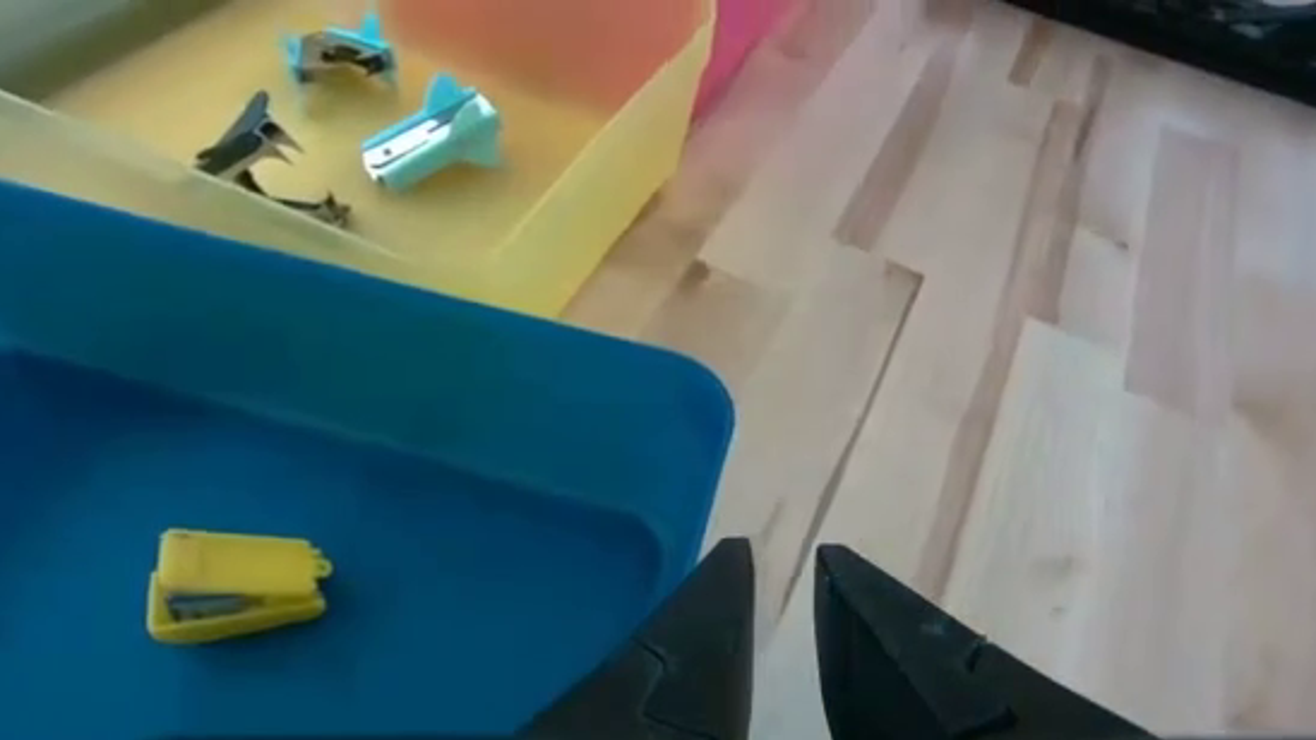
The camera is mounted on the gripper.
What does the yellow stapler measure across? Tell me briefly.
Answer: The yellow stapler: about 1.0 inches.
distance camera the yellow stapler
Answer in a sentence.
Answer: It's roughly 7.4 inches from the lens.
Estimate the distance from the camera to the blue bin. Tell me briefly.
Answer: About 9.2 inches from the camera.
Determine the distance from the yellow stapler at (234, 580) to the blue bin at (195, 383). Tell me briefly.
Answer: approx 3.1 inches
